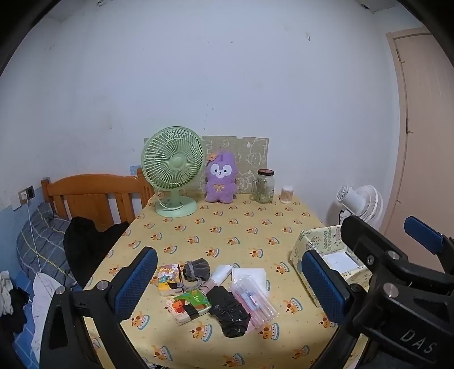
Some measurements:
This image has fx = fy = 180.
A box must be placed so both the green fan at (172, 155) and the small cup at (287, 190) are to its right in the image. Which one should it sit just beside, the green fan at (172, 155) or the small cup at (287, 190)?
The green fan.

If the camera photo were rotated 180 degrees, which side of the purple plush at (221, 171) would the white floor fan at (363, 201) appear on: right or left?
Left.

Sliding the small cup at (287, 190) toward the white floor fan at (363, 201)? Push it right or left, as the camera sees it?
Right.

